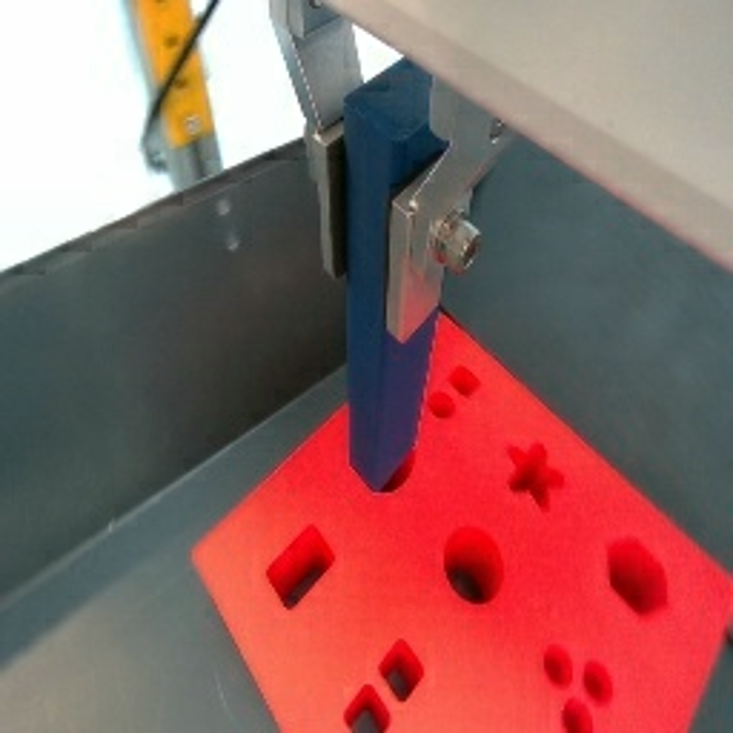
**Which lies at the greater depth: the point at (x=362, y=133) or the point at (x=602, y=156)? Reply in plain English.**
Seen from the camera, of the point at (x=362, y=133) and the point at (x=602, y=156) the further one is the point at (x=362, y=133).

**8 cm: is the point at (x=376, y=213) farther than that from the camera? Yes or no?**
Yes

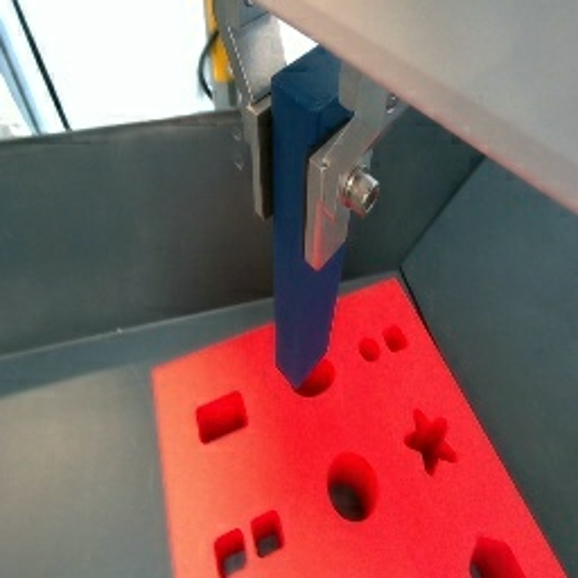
**Which lies at the greater depth: the point at (x=378, y=513) or the point at (x=84, y=488)? Reply in plain English.**
Seen from the camera, of the point at (x=378, y=513) and the point at (x=84, y=488) the further one is the point at (x=84, y=488).

**60 cm: is the point at (x=552, y=427) farther than that from the camera? Yes or no?**
No

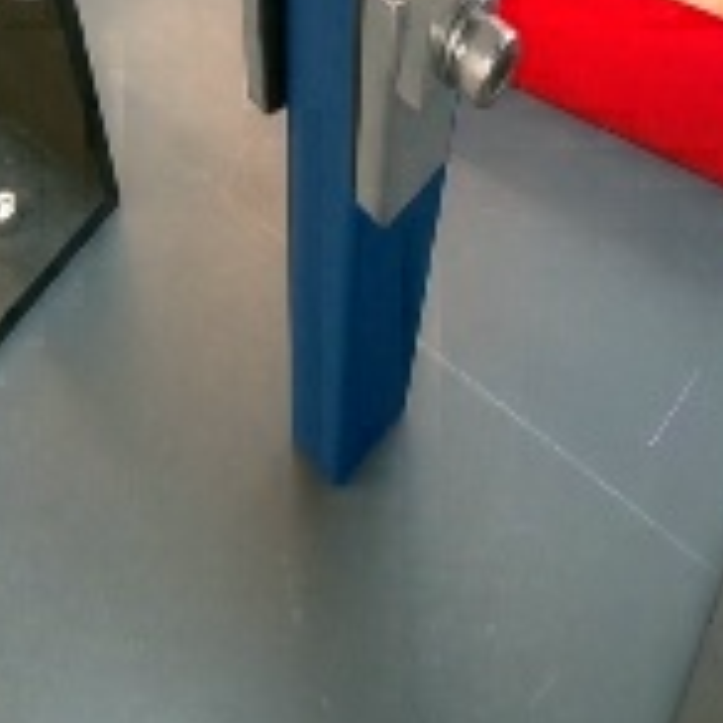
**56 cm: is the point at (x=408, y=373) farther than that from the camera? Yes or no?**
No

